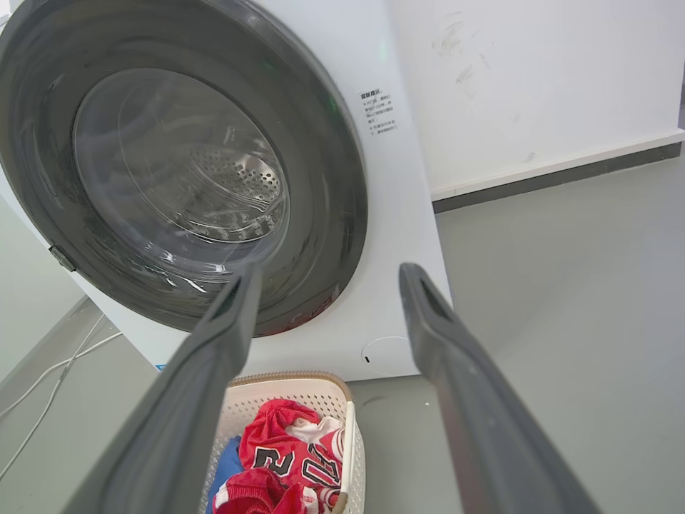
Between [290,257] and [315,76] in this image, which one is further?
[290,257]

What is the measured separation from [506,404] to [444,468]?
1.825 ft

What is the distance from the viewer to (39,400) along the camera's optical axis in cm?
100.7

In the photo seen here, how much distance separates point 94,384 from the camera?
985 millimetres

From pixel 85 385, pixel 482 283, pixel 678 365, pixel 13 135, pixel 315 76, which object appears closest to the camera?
pixel 315 76

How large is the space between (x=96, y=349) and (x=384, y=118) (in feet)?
4.08

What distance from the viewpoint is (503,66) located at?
87.1cm

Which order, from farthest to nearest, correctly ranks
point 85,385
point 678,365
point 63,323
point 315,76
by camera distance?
point 63,323, point 85,385, point 678,365, point 315,76

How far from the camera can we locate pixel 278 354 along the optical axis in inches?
25.67

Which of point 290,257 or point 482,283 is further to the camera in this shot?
point 482,283

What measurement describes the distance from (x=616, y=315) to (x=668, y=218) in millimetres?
331

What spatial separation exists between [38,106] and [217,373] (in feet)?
1.61

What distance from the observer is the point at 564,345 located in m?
0.65

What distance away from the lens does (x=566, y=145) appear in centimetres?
96.7

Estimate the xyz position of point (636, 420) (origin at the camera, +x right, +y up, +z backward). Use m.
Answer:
(0.428, -0.239, -0.517)

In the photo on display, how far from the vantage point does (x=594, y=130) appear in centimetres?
94.0

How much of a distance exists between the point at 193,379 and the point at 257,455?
56.6 centimetres

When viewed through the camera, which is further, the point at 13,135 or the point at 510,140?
the point at 510,140

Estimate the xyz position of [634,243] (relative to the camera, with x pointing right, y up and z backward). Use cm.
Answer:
(63.3, 2.9, -77.8)

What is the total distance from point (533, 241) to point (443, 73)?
47.9cm

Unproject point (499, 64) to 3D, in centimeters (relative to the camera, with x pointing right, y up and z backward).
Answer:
(38.6, 47.4, -87.0)

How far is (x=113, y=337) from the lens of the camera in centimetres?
114.9

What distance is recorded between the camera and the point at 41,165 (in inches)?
17.00
